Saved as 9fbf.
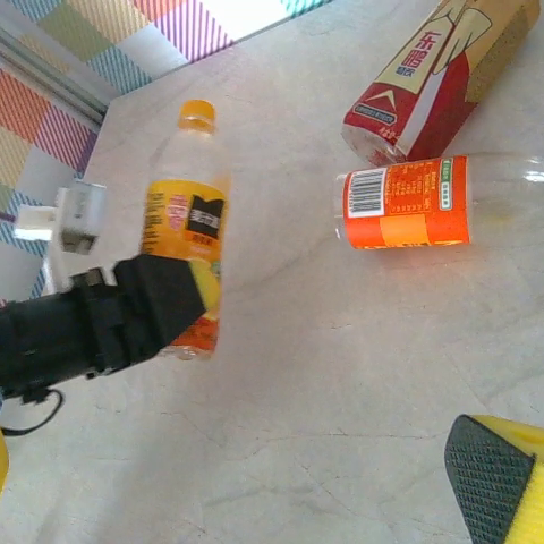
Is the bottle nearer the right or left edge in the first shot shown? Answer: left
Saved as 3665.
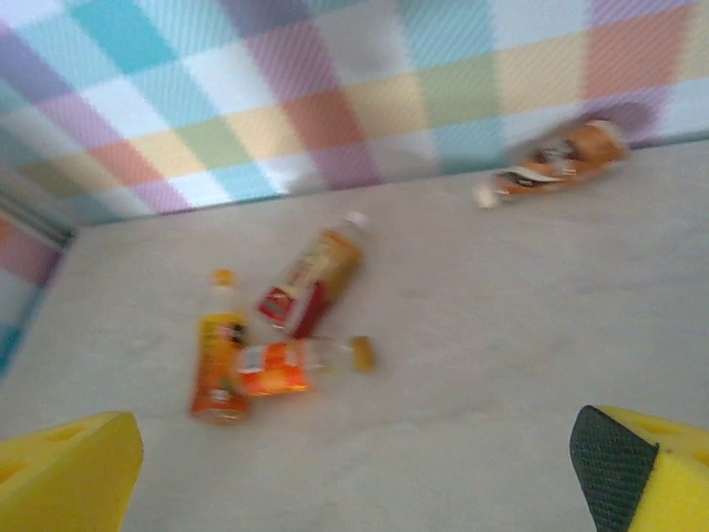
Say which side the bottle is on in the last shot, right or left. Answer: left
